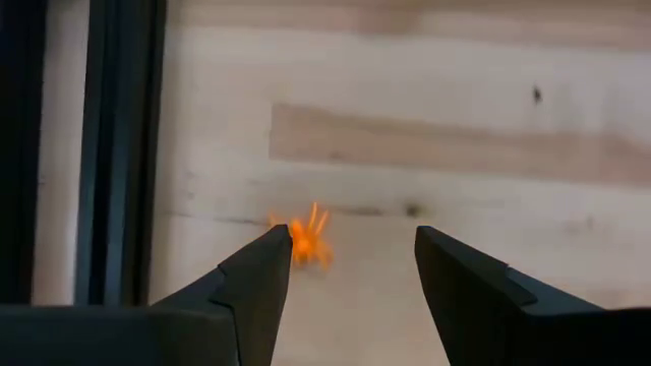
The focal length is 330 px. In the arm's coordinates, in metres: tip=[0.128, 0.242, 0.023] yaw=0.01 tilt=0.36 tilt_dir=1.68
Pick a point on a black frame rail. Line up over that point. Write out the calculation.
Black frame rail: at (120, 153)
Where the gripper would land: (354, 231)
Error right in the picture ≈ -0.091 m
Error up in the picture ≈ 0.032 m
Picture right, in the arm's axes = (cos(yaw), sin(yaw)) = (cos(0.01), sin(0.01)) = (1.000, 0.010)
Picture up, in the arm's axes = (-sin(yaw), cos(yaw)) = (-0.010, 1.000)
Move = error right × picture right + error up × picture up = -0.091 × (1.000, 0.010) + 0.032 × (-0.010, 1.000) = (-0.091, 0.031) m
Target = tip + move = (0.128, 0.242) + (-0.091, 0.031) = (0.037, 0.273) m
Distance to move = √((-0.091)² + 0.031²) = 0.096 m
Already lined up (within 0.02 m)? 0.096 ≥ 0.02, so no
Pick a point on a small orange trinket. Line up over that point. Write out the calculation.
Small orange trinket: at (308, 236)
Where the gripper would land: (354, 231)
Error right in the picture ≈ -0.019 m
Error up in the picture ≈ -0.002 m
Picture right, in the arm's axes = (cos(yaw), sin(yaw)) = (cos(0.01), sin(0.01)) = (1.000, 0.010)
Picture up, in the arm's axes = (-sin(yaw), cos(yaw)) = (-0.010, 1.000)
Move = error right × picture right + error up × picture up = -0.019 × (1.000, 0.010) + (-0.002) × (-0.010, 1.000) = (-0.019, -0.002) m
Target = tip + move = (0.128, 0.242) + (-0.019, -0.002) = (0.109, 0.240) m
Distance to move = √((-0.019)² + (-0.002)²) = 0.019 m
Already lined up (within 0.02 m)? 0.019 < 0.02, so yes
